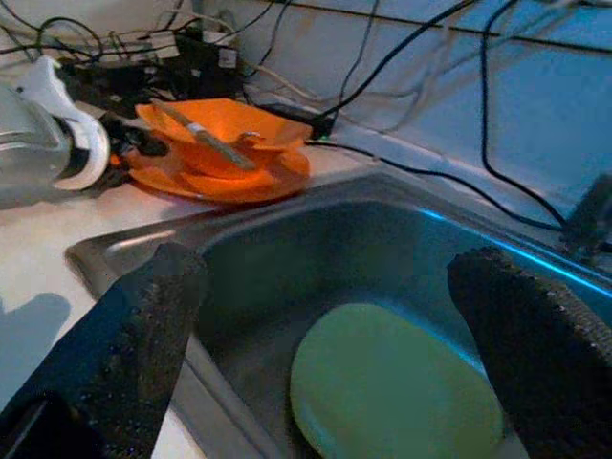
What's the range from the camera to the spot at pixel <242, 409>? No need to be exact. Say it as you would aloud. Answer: twenty centimetres
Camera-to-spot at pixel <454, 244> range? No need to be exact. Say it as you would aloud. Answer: forty-five centimetres
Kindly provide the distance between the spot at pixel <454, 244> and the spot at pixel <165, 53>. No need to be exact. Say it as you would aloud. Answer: sixty-four centimetres
